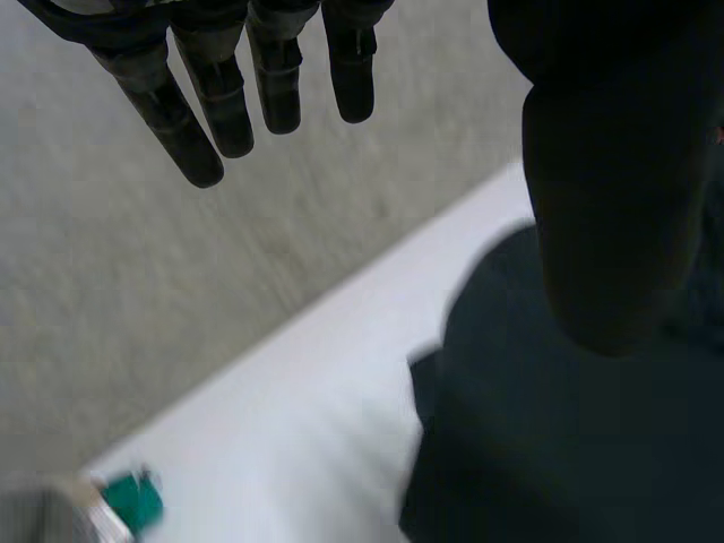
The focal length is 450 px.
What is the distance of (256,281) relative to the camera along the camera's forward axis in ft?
2.176

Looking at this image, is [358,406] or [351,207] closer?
[358,406]

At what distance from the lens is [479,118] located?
814 mm

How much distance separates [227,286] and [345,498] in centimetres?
36.7

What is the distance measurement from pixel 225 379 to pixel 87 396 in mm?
174

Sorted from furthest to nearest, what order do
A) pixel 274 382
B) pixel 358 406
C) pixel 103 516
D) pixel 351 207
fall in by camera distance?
pixel 351 207 → pixel 274 382 → pixel 358 406 → pixel 103 516

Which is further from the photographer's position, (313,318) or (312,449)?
(313,318)

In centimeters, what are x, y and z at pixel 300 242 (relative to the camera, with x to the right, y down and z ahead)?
(-9.7, -5.0, 68.7)

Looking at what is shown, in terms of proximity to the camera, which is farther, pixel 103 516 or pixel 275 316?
pixel 275 316

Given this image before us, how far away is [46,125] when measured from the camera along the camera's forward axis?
518 millimetres

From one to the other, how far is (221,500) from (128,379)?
0.263 metres

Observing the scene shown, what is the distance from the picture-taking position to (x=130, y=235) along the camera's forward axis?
0.576 meters

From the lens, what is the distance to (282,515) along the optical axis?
38.3 cm

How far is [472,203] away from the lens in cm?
79.6

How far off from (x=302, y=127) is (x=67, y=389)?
47.7cm

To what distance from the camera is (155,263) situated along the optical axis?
59.5 centimetres

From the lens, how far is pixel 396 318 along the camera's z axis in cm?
57.9

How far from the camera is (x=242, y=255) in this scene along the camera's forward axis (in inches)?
25.51

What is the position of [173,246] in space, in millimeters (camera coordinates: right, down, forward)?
(-258, -40, 602)

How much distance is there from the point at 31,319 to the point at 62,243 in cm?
9.9

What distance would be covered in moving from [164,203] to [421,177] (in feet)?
1.362

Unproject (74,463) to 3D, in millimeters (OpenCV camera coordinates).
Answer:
(-381, 248, 580)

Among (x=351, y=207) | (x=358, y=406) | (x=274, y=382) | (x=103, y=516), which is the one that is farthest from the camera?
(x=351, y=207)
